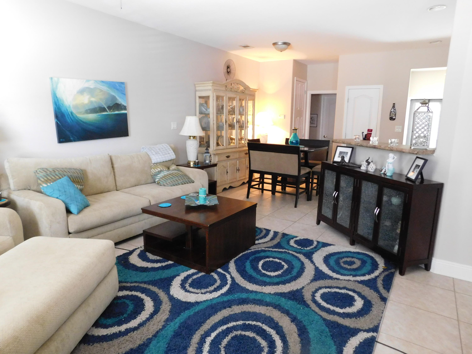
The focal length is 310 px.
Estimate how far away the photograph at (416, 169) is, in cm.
297.9
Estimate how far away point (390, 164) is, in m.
3.20
